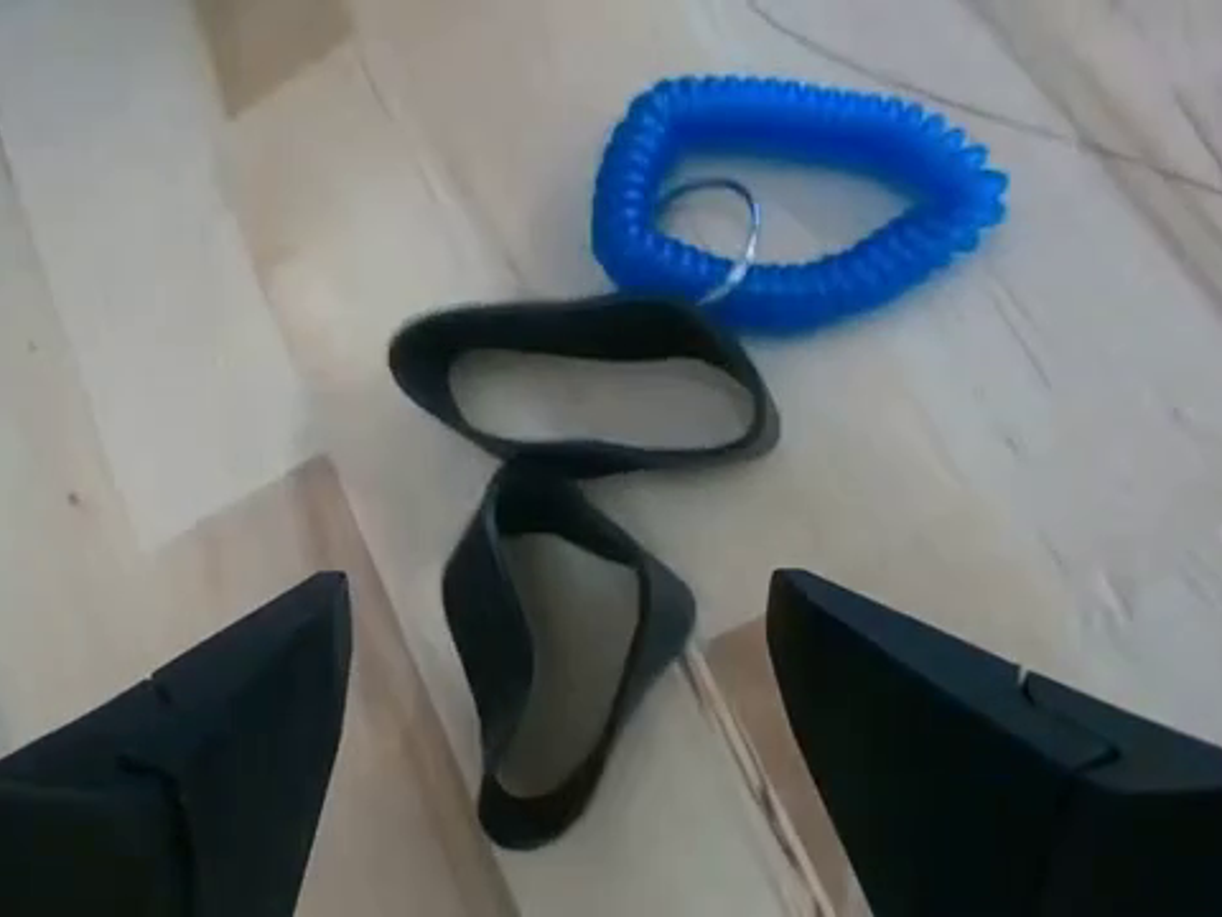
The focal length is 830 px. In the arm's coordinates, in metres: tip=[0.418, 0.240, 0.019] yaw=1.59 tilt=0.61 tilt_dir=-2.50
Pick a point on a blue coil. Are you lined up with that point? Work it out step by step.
Blue coil: at (703, 115)
Where the gripper would land if lowered vertically: (612, 595)
Error right in the picture ≈ 0.016 m
Error up in the picture ≈ 0.074 m
Picture right, in the arm's axes = (cos(yaw), sin(yaw)) = (cos(1.59), sin(1.59)) = (-0.019, 1.000)
Picture up, in the arm's axes = (-sin(yaw), cos(yaw)) = (-1.000, -0.019)
Move = error right × picture right + error up × picture up = 0.016 × (-0.019, 1.000) + 0.074 × (-1.000, -0.019) = (-0.074, 0.015) m
New position = tip + move = (0.418, 0.240) + (-0.074, 0.015) = (0.344, 0.255) m
Length of the move = √((-0.074)² + 0.015²) = 0.076 m
Lined up (within 0.02 m)? 0.076 ≥ 0.02, so no
